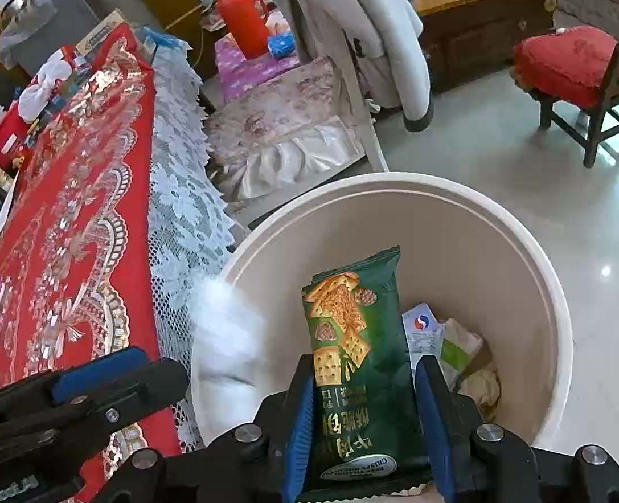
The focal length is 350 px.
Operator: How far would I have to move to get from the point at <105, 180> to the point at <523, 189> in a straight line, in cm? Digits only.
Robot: 108.7
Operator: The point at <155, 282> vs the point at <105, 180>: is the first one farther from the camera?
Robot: No.
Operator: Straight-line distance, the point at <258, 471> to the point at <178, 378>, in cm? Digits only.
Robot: 7.2
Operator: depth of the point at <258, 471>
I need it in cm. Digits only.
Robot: 6.8
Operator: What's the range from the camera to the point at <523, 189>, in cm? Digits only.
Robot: 94.8
